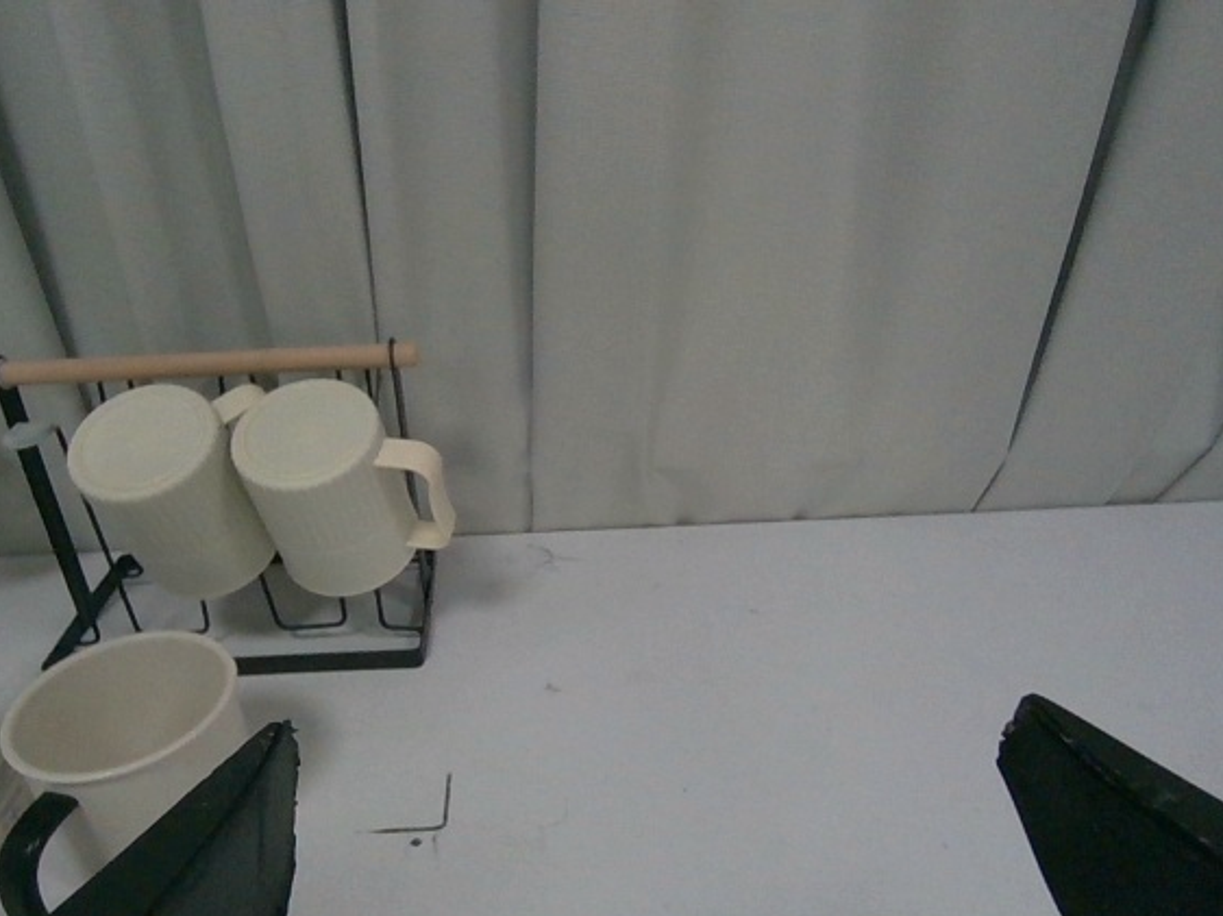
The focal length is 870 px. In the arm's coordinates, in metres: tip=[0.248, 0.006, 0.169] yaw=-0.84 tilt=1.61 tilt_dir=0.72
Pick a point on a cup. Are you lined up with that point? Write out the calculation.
Cup: pixel (120, 729)
Spot straight below the gripper: below the picture
Error right in the picture ≈ -0.216 m
Error up in the picture ≈ 0.241 m
Picture right, in the arm's axes = (cos(yaw), sin(yaw)) = (cos(-0.84), sin(-0.84)) = (0.667, -0.745)
Picture up, in the arm's axes = (-sin(yaw), cos(yaw)) = (0.745, 0.667)
Move = error right * picture right + error up * picture up = -0.216 * (0.667, -0.745) + 0.241 * (0.745, 0.667) = (0.035, 0.322) m
New position = tip + move = (0.248, 0.006) + (0.035, 0.322) = (0.283, 0.328) m
Length of the move = sqrt(0.035^2 + 0.322^2) = 0.324 m
Lined up (within 0.02 m)? 0.324 >= 0.02, so no
